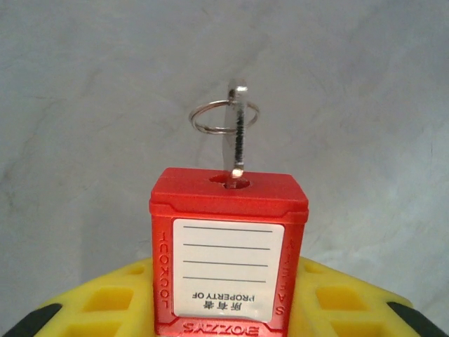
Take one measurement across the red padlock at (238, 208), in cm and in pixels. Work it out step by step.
Physical span ≈ 3.7 cm
Edge pixels: (149, 208), (307, 208)
Span in pixels = 307 - 149 = 158 px
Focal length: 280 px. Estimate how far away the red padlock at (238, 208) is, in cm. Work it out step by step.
Depth = focal length * physical span / span in pixels = 280 * 3.7 / 158 = 6.6 cm
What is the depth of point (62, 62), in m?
0.310
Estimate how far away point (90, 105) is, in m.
0.300
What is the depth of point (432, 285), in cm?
29.6
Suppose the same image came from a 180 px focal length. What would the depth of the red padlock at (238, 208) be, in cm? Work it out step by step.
Depth = focal length * physical span / span in pixels = 180 * 3.7 / 158 = 4.2 cm
